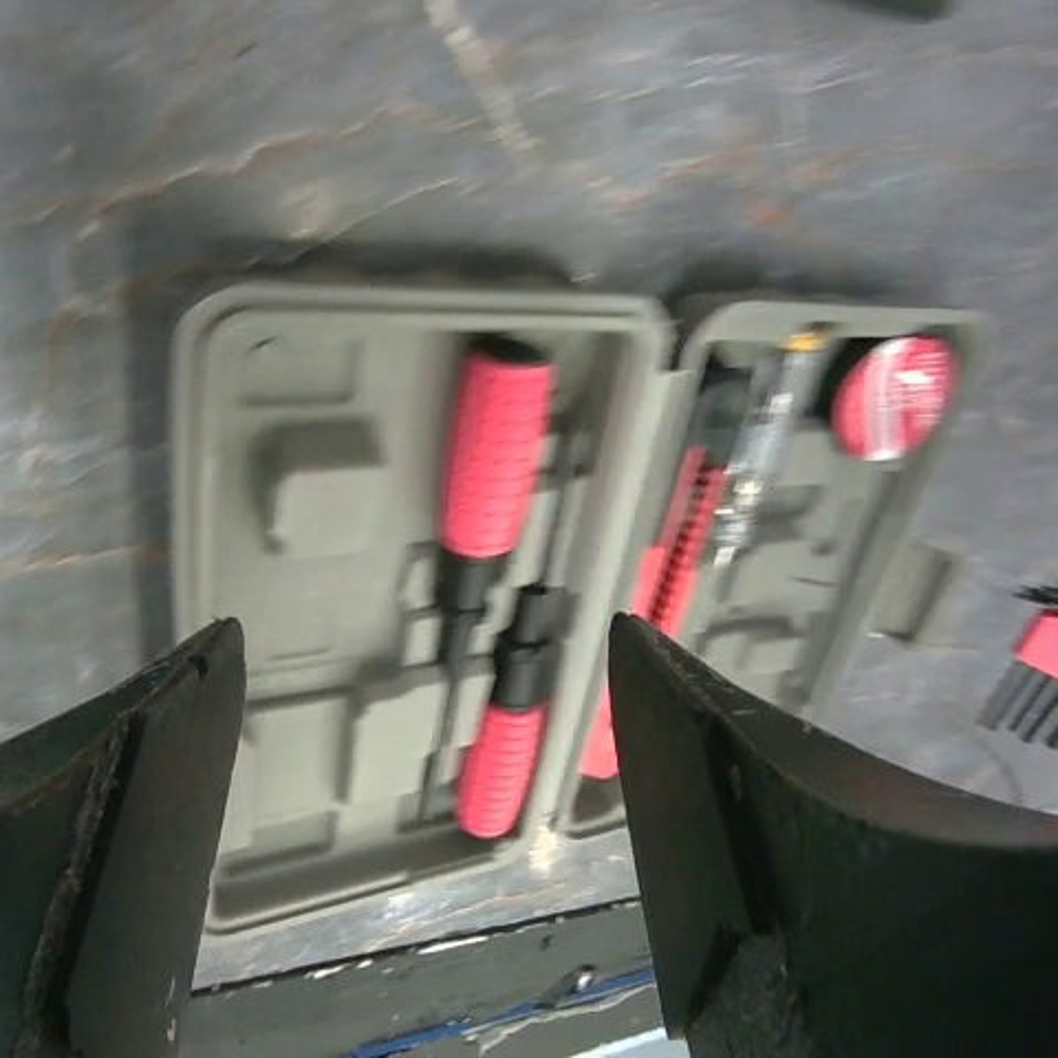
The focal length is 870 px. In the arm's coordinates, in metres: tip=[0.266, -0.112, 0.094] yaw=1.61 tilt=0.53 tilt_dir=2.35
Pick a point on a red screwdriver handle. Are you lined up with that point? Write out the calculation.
Red screwdriver handle: pixel (499, 761)
Spot straight below the gripper: (313, 485)
Error right in the image ~ 0.053 m
Error up in the image ~ -0.109 m
Image right, in the arm's axes = (cos(yaw), sin(yaw)) = (cos(1.61), sin(1.61)) = (-0.039, 0.999)
Image up, in the arm's axes = (-sin(yaw), cos(yaw)) = (-0.999, -0.039)
Move = error right * image right + error up * image up = 0.053 * (-0.039, 0.999) + (-0.109) * (-0.999, -0.039) = (0.107, 0.057) m
Target = tip + move = (0.266, -0.112) + (0.107, 0.057) = (0.373, -0.055) m
Length of the move = sqrt(0.107**2 + 0.057**2) = 0.121 m
Lined up (within 0.02 m)? 0.121 >= 0.02, so no
